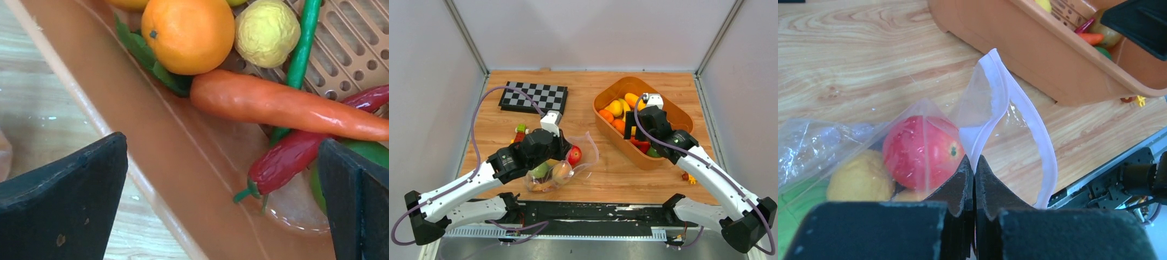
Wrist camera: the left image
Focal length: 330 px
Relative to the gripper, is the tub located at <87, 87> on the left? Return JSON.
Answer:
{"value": true}
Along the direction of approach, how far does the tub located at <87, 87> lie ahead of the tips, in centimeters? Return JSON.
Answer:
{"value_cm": 4.1}
